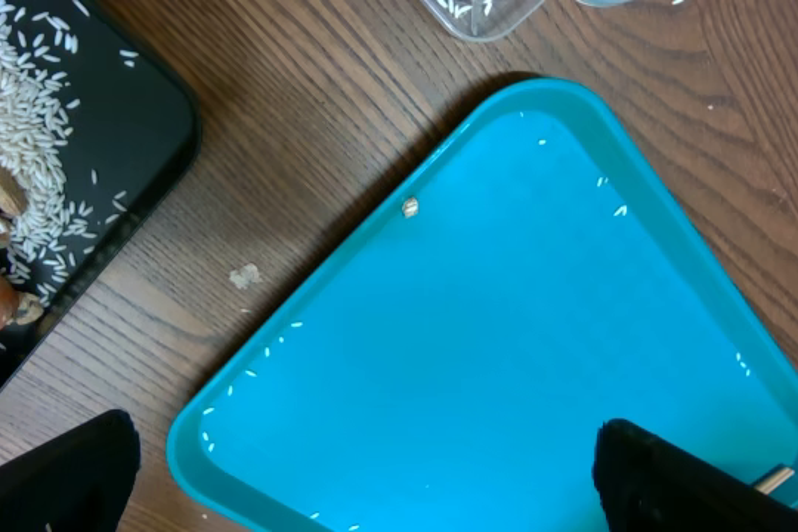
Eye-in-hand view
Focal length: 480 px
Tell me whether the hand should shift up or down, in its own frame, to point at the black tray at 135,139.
up
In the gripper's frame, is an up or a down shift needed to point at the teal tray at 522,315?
down
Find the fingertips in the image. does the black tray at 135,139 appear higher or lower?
higher
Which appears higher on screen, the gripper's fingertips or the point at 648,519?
the gripper's fingertips
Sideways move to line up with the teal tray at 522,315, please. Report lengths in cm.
right 9.0 centimeters
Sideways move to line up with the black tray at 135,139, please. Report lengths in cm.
left 10.2 centimeters
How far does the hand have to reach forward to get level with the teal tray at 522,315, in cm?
16.8 centimeters
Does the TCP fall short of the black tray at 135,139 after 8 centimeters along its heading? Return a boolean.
true
